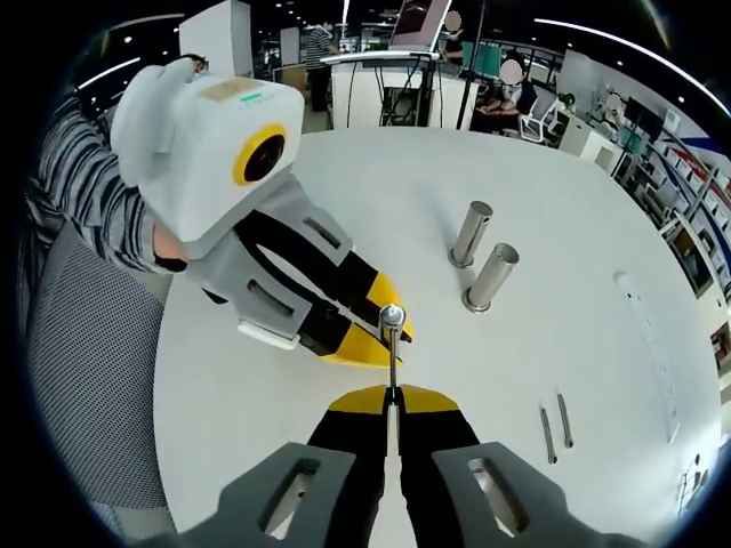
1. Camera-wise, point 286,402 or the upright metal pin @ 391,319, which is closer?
Weighing point 286,402 against the upright metal pin @ 391,319 for camera distance, the nearer is the upright metal pin @ 391,319.
